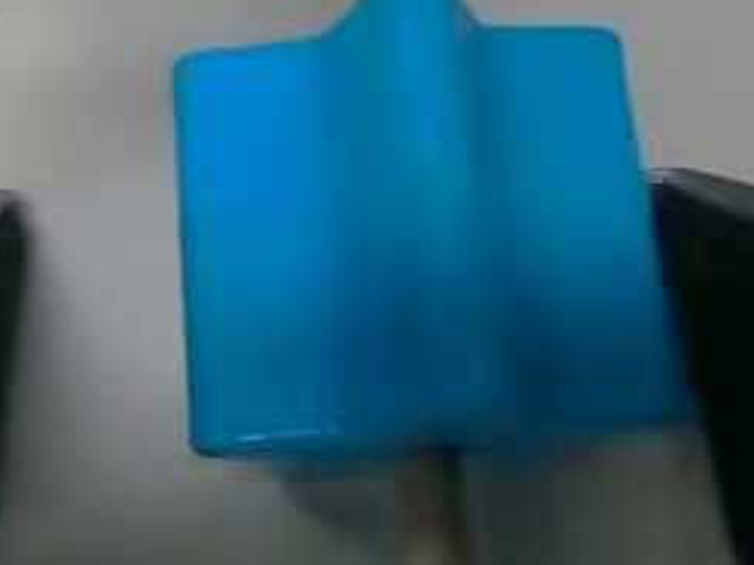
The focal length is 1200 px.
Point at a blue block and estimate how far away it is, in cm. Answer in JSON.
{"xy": [422, 245], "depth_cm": 8.0}
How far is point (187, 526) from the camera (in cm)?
9.2
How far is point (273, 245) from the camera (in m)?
0.09
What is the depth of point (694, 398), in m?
0.09
